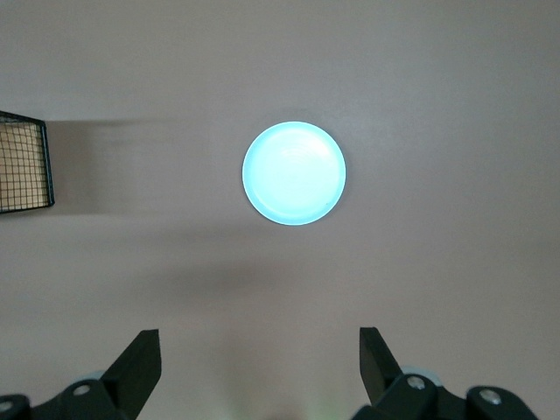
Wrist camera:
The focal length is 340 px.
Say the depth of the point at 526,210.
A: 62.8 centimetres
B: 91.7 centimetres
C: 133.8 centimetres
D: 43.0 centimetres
A
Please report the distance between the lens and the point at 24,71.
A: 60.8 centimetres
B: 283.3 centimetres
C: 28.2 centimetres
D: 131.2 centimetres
A
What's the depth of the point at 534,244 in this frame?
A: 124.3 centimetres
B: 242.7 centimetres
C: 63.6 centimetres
C
